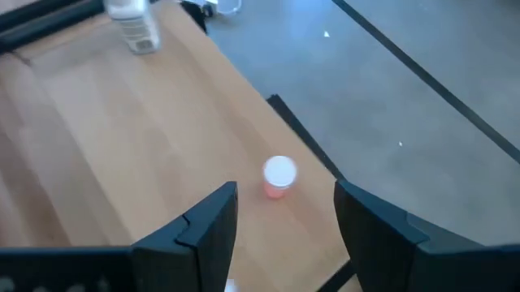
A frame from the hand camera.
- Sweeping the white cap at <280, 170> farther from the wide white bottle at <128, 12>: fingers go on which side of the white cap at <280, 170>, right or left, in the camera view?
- Left.
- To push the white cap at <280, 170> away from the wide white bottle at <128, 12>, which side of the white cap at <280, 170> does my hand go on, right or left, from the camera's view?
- Left.
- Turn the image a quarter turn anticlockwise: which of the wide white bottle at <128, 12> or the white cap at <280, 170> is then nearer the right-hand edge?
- The white cap.
